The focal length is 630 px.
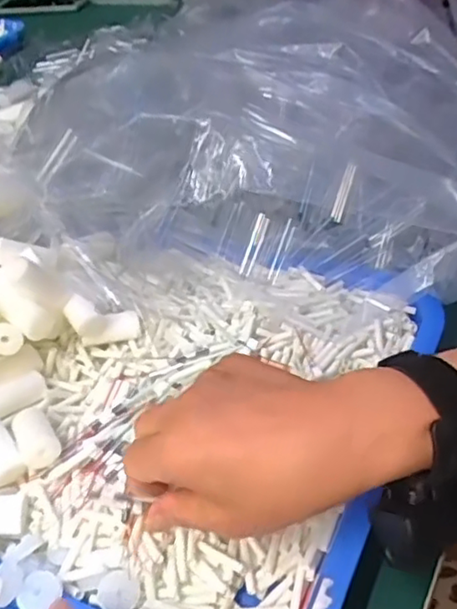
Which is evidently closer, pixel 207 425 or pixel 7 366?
pixel 207 425

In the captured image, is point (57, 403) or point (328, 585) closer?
point (328, 585)

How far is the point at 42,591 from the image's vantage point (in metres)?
0.320

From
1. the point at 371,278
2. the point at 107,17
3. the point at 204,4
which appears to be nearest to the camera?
the point at 371,278

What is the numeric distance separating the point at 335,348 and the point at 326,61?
24.6 cm

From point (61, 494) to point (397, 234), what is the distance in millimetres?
290

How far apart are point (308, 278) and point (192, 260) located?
0.091 metres

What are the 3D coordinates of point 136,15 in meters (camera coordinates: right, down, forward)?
(-0.146, -0.463, 1.012)

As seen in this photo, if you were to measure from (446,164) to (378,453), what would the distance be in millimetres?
283

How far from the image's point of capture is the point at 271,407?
29.6cm

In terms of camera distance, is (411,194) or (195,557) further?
(411,194)

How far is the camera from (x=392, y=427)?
27.8cm

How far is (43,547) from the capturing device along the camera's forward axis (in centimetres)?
34.6

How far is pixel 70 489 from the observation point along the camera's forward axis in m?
0.367

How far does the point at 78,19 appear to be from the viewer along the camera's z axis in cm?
106.6

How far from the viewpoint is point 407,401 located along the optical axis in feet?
0.939

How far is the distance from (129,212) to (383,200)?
0.641ft

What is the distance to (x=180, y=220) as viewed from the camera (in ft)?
1.553

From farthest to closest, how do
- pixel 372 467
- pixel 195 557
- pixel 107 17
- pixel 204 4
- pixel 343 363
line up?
1. pixel 107 17
2. pixel 204 4
3. pixel 343 363
4. pixel 195 557
5. pixel 372 467

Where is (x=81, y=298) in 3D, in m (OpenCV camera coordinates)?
(-0.099, -0.004, 0.432)

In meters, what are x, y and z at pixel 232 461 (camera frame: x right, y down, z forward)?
(0.002, 0.071, 0.283)

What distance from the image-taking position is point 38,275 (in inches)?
16.59

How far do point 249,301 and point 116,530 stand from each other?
0.181m
